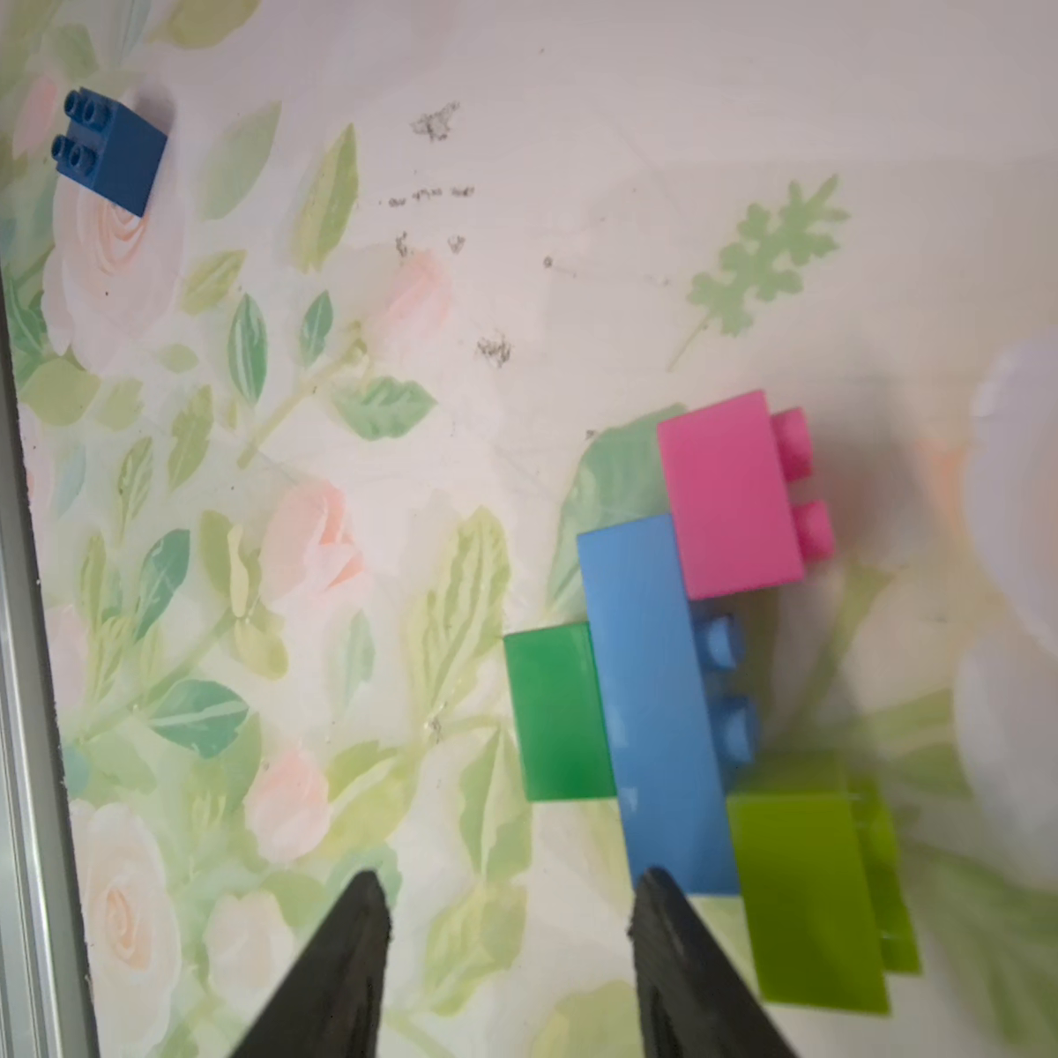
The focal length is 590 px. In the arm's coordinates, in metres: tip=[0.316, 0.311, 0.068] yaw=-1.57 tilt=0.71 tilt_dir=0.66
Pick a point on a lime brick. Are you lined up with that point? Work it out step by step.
Lime brick: pixel (814, 897)
Spot straight below the gripper: (593, 816)
Error right in the picture ≈ 0.042 m
Error up in the picture ≈ -0.004 m
Picture right, in the arm's axes = (cos(yaw), sin(yaw)) = (cos(-1.57), sin(-1.57)) = (0.001, -1.000)
Picture up, in the arm's axes = (-sin(yaw), cos(yaw)) = (1.000, 0.001)
Move = error right * picture right + error up * picture up = 0.042 * (0.001, -1.000) + (-0.004) * (1.000, 0.001) = (-0.004, -0.042) m
Goal = tip + move = (0.316, 0.311) + (-0.004, -0.042) = (0.312, 0.269) m
Distance to move = sqrt((-0.004)^2 + (-0.042)^2) = 0.042 m
Lined up (within 0.02 m)? 0.042 >= 0.02, so no
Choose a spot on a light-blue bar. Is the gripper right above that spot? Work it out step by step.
Light-blue bar: pixel (658, 697)
Spot straight below the gripper: (593, 816)
Error right in the picture ≈ 0.015 m
Error up in the picture ≈ 0.026 m
Picture right, in the arm's axes = (cos(yaw), sin(yaw)) = (cos(-1.57), sin(-1.57)) = (0.001, -1.000)
Picture up, in the arm's axes = (-sin(yaw), cos(yaw)) = (1.000, 0.001)
Move = error right * picture right + error up * picture up = 0.015 * (0.001, -1.000) + 0.026 * (1.000, 0.001) = (0.026, -0.015) m
Goal = tip + move = (0.316, 0.311) + (0.026, -0.015) = (0.342, 0.296) m
Distance to move = sqrt(0.026^2 + (-0.015)^2) = 0.030 m
Lined up (within 0.02 m)? 0.030 >= 0.02, so no
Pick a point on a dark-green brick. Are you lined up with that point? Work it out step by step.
Dark-green brick: pixel (558, 710)
Spot straight below the gripper: (593, 816)
Error right in the picture ≈ -0.008 m
Error up in the picture ≈ 0.021 m
Picture right, in the arm's axes = (cos(yaw), sin(yaw)) = (cos(-1.57), sin(-1.57)) = (0.001, -1.000)
Picture up, in the arm's axes = (-sin(yaw), cos(yaw)) = (1.000, 0.001)
Move = error right * picture right + error up * picture up = -0.008 * (0.001, -1.000) + 0.021 * (1.000, 0.001) = (0.021, 0.008) m
Goal = tip + move = (0.316, 0.311) + (0.021, 0.008) = (0.337, 0.319) m
Distance to move = sqrt(0.021^2 + 0.008^2) = 0.022 m
Lined up (within 0.02 m)? 0.022 >= 0.02, so no
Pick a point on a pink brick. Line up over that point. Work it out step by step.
Pink brick: pixel (730, 495)
Spot straight below the gripper: (593, 816)
Error right in the picture ≈ 0.030 m
Error up in the picture ≈ 0.062 m
Picture right, in the arm's axes = (cos(yaw), sin(yaw)) = (cos(-1.57), sin(-1.57)) = (0.001, -1.000)
Picture up, in the arm's axes = (-sin(yaw), cos(yaw)) = (1.000, 0.001)
Move = error right * picture right + error up * picture up = 0.030 * (0.001, -1.000) + 0.062 * (1.000, 0.001) = (0.062, -0.030) m
Goal = tip + move = (0.316, 0.311) + (0.062, -0.030) = (0.378, 0.281) m
Distance to move = sqrt(0.062^2 + (-0.030)^2) = 0.069 m
Lined up already (within 0.02 m)? 0.069 >= 0.02, so no
